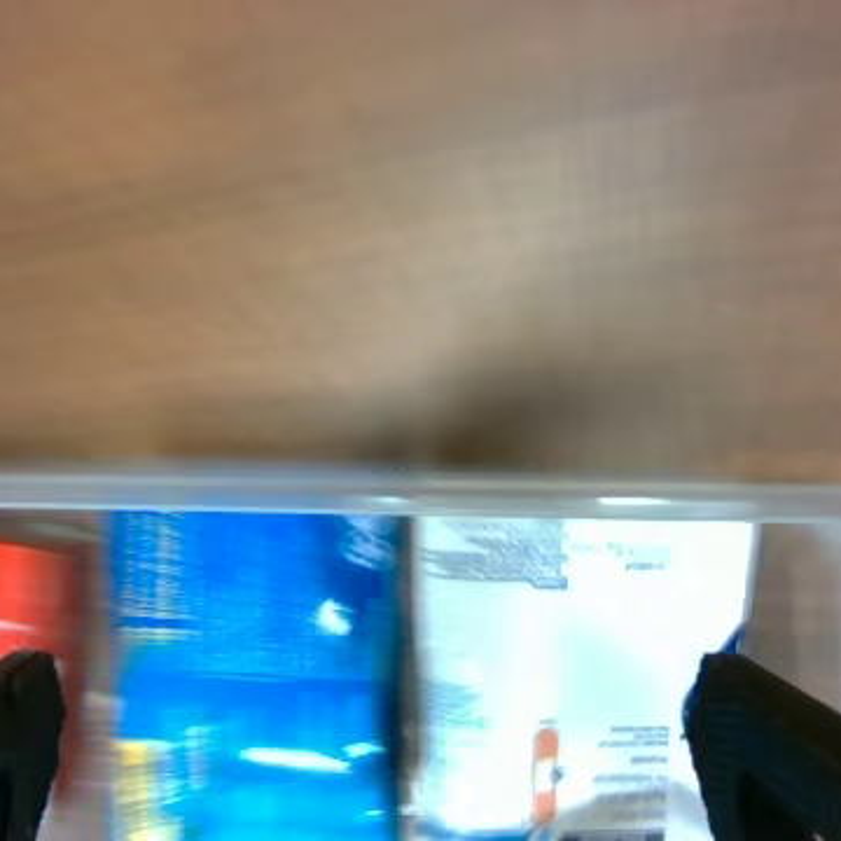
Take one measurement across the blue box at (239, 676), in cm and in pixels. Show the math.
True size: about 8.1 cm
Edge pixels: (117, 676), (398, 676)
Size in pixels = 398 - 117 = 281 px
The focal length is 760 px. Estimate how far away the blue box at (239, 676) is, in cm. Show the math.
Depth = focal length * true size / size in pixels = 760 * 8.1 / 281 = 21.9 cm
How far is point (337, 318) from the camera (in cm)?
23.9
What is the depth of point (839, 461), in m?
0.215
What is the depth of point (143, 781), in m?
0.218
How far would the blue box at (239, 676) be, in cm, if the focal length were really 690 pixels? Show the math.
Depth = focal length * true size / size in pixels = 690 * 8.1 / 281 = 19.9 cm
